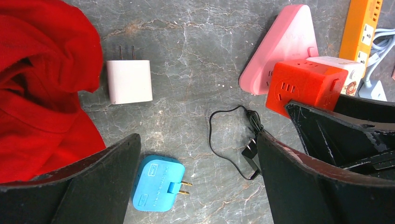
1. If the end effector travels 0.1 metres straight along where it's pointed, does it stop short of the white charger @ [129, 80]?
No
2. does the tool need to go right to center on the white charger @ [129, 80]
No
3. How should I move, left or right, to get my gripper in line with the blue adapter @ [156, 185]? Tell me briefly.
To line up with the blue adapter @ [156, 185], the gripper must shift left.
